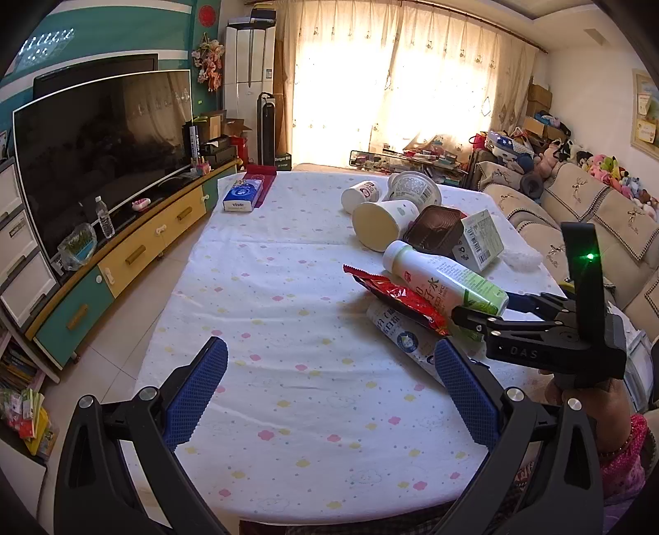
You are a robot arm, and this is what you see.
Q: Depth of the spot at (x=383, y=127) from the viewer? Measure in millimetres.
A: Around 2533 mm.
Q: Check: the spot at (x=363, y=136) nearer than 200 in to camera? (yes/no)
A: Yes.
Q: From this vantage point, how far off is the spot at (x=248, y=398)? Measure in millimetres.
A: Around 180 mm.
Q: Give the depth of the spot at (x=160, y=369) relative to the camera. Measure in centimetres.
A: Around 18.5 cm.
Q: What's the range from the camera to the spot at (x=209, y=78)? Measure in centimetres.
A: Around 166.4 cm.
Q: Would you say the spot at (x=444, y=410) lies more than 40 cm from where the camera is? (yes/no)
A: No.
